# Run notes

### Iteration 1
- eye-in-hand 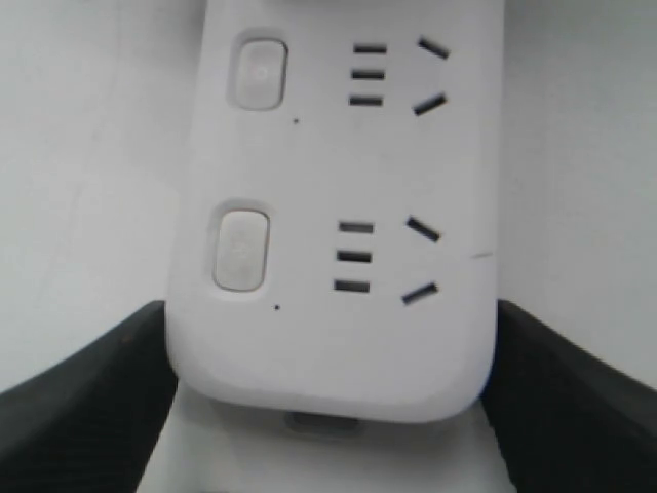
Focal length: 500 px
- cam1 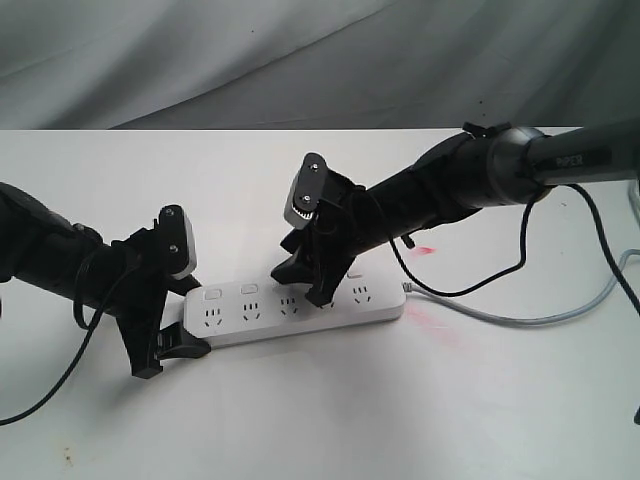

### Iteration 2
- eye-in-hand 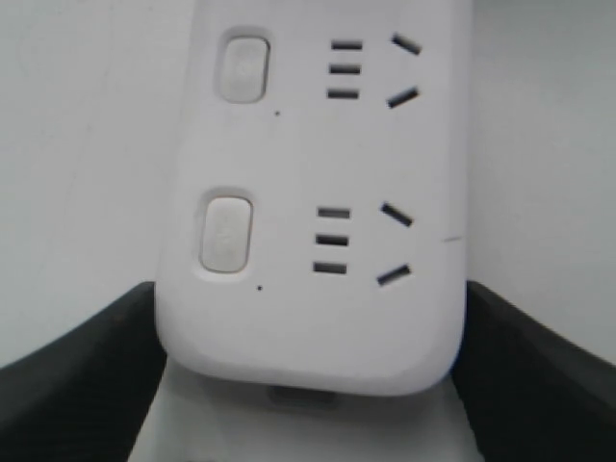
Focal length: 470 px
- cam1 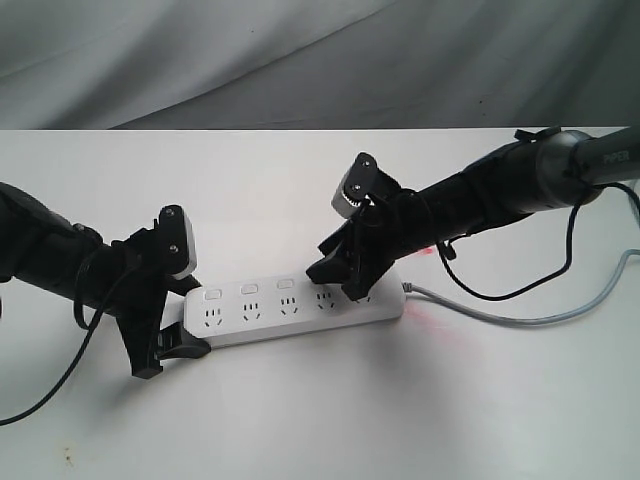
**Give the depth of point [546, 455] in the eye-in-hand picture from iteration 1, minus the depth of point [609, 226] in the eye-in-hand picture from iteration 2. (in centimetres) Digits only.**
-3.8

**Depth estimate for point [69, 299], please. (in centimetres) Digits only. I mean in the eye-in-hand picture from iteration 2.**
14.2

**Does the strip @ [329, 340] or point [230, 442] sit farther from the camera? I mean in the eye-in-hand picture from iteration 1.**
point [230, 442]

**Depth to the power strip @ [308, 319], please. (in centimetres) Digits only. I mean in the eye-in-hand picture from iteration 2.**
10.2

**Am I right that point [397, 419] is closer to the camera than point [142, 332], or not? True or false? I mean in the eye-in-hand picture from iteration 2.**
False

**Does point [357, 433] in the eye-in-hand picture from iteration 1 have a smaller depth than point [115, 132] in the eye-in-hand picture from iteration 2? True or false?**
True

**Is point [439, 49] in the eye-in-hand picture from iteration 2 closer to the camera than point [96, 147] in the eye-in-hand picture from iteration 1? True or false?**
True

